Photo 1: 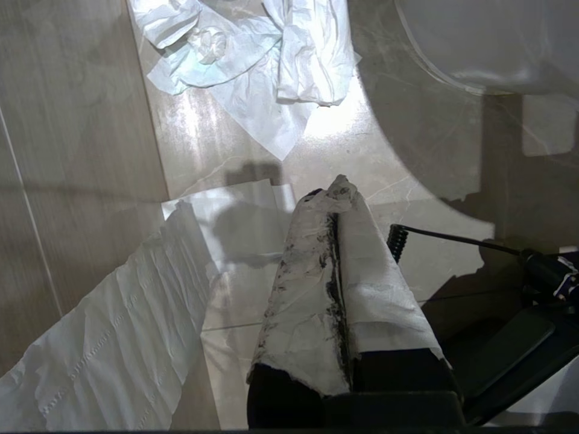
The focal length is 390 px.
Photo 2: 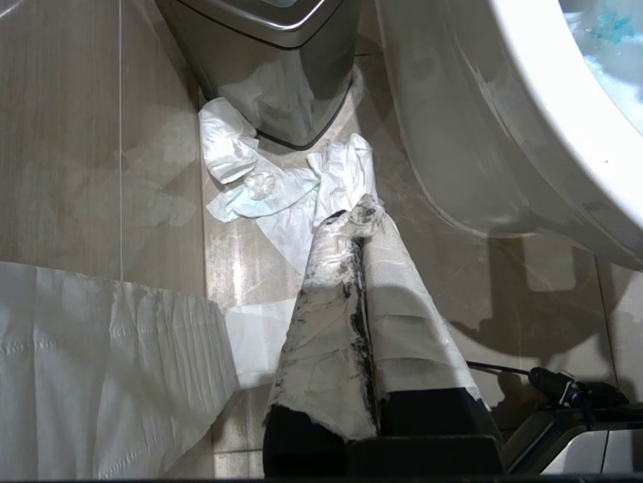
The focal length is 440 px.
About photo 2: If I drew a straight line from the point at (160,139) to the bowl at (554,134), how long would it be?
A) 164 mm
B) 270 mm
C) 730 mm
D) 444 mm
D)
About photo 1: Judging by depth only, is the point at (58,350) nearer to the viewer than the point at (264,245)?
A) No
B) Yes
B)
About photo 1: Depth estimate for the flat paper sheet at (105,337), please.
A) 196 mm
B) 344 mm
A)
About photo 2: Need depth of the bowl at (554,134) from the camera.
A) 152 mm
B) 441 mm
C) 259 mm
C)
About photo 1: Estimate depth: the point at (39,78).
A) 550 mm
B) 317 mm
B)
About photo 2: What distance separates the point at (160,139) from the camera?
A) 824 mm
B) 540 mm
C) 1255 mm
B)
